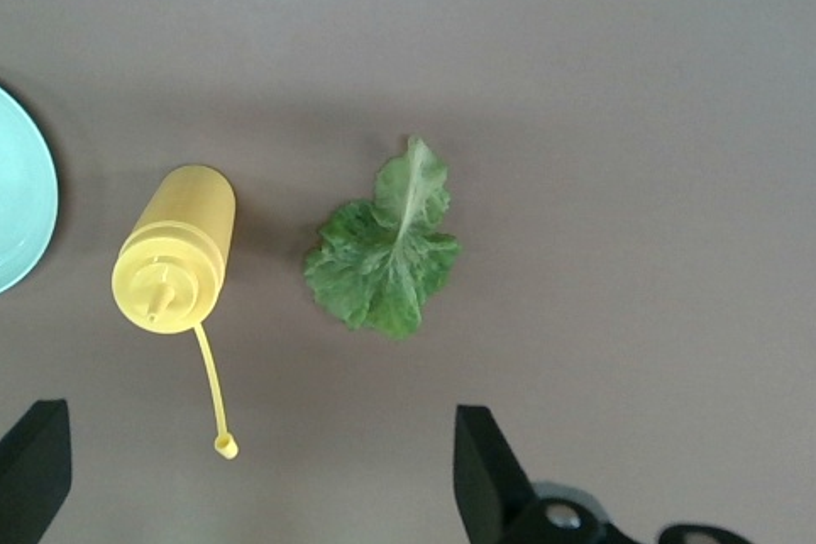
Input: The leaf at pixel [381, 258] narrower than 50 mm?
Output: nope
Input: Considering the location of the yellow squeeze bottle at pixel [175, 255], what displacement along the camera's left/right, up/down and forward/back would the leaf at pixel [381, 258] need to reach it?
Output: 135 mm left, 21 mm up, 158 mm back
